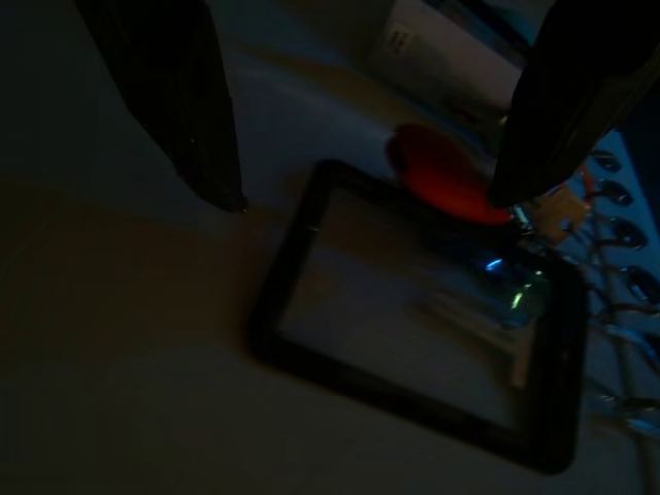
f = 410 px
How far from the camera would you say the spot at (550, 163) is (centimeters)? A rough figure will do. Somewhere near 8 centimeters.
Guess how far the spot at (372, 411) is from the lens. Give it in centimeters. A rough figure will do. Depth: 10 centimeters.
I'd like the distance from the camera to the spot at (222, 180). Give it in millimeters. Estimated at 89 millimeters.
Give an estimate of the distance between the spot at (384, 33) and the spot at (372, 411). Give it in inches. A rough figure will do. ~6 inches
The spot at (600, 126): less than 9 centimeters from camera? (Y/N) Y
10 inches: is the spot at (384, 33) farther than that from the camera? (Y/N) N
